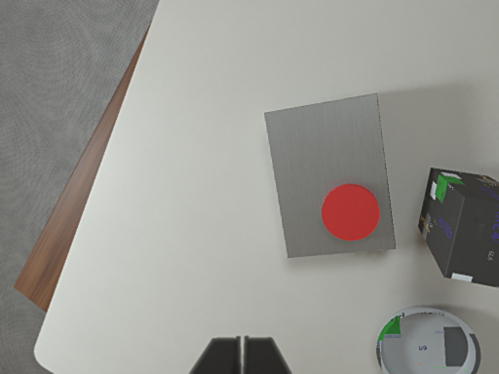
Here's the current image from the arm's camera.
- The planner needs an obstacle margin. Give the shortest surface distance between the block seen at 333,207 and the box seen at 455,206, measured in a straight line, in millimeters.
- About 21 millimeters
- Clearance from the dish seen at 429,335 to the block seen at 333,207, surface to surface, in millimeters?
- About 60 millimeters
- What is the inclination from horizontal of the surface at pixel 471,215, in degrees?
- About 0 deg
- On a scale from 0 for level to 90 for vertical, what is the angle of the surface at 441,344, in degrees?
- About 0 deg
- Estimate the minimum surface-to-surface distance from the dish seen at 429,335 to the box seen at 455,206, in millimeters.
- About 61 millimeters
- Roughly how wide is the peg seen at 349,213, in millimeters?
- About 42 millimeters
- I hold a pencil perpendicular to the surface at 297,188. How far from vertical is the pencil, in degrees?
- About 0 deg
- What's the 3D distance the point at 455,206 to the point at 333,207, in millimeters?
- About 90 millimeters
